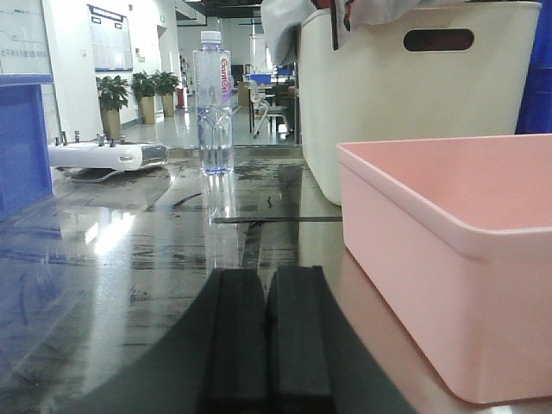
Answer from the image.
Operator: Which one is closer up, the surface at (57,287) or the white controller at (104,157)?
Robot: the surface at (57,287)
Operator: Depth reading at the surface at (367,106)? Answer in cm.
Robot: about 47.7 centimetres
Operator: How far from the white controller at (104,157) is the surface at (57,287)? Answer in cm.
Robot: about 34.4 centimetres
